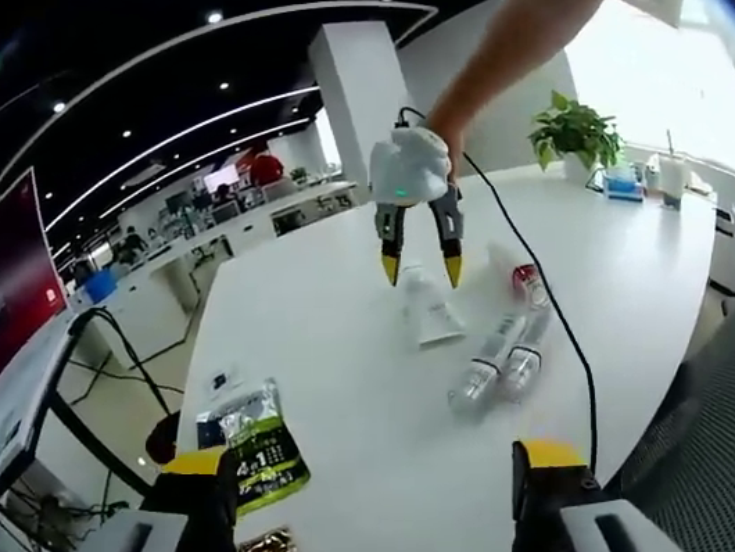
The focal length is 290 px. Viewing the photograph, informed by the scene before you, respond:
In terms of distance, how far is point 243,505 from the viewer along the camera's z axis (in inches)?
6.37

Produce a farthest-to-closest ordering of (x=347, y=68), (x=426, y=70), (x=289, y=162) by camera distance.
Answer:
(x=289, y=162), (x=426, y=70), (x=347, y=68)

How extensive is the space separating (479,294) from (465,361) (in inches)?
4.89

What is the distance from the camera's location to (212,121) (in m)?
3.859

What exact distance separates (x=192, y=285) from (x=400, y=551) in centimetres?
369.8

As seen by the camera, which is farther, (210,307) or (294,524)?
(210,307)

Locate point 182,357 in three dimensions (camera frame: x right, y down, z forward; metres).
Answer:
(-1.552, 0.627, 2.022)

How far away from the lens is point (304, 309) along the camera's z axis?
441 millimetres

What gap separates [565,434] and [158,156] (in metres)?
6.062

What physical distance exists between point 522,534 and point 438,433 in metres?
0.161

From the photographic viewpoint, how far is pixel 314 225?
1.050 meters

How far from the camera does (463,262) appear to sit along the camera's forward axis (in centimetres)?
45.2

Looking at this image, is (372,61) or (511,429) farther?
(372,61)

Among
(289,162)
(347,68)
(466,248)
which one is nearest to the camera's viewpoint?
(466,248)

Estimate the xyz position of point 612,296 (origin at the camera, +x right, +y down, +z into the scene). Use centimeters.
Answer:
(30.9, 1.3, 27.4)

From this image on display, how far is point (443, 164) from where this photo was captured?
0.265 metres

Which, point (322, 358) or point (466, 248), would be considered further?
point (466, 248)

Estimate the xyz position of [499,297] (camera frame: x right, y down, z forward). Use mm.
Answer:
(165, 23, 338)

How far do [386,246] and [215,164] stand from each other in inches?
226.26

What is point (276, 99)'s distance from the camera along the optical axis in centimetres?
402.5

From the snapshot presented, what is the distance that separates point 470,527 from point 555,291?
0.298 m

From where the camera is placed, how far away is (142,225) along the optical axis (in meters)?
4.356

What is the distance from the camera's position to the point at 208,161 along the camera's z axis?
4764mm
